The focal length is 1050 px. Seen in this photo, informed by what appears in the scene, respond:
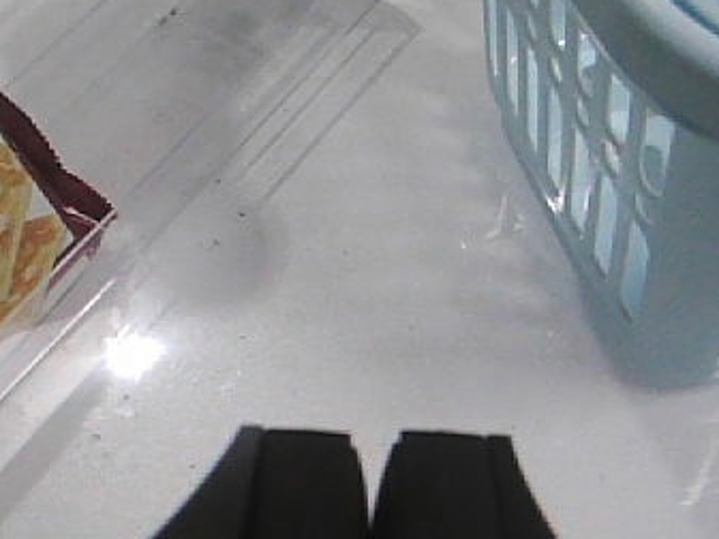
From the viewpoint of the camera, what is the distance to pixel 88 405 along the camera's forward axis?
0.374 m

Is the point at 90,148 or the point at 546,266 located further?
the point at 90,148

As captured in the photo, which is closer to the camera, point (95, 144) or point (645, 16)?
point (645, 16)

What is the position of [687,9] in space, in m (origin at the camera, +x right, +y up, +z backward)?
(0.065, 0.052, -0.209)

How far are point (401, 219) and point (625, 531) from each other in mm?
144

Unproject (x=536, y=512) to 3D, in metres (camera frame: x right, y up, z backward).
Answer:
(0.017, -0.023, -0.100)

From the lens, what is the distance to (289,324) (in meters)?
0.387

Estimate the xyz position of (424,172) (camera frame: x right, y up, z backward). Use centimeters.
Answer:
(2.6, 3.9, -42.1)

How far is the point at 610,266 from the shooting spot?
0.345 m

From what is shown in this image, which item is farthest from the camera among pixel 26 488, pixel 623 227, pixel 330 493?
pixel 26 488

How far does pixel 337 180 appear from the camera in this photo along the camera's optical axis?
421 mm

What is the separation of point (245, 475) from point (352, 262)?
29.7cm

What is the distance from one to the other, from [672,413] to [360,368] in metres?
0.109

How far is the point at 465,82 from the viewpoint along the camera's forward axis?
0.444m

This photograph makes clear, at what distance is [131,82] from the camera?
1.492 ft

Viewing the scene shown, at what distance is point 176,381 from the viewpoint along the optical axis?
1.237ft

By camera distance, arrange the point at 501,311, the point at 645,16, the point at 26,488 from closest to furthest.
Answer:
the point at 645,16, the point at 26,488, the point at 501,311

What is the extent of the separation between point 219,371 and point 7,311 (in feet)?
0.247

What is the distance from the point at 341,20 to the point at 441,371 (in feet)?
0.587

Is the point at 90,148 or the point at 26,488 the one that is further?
the point at 90,148

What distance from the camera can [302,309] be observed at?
15.36 inches

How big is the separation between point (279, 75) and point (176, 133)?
0.051 meters

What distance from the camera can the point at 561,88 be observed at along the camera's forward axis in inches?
12.87
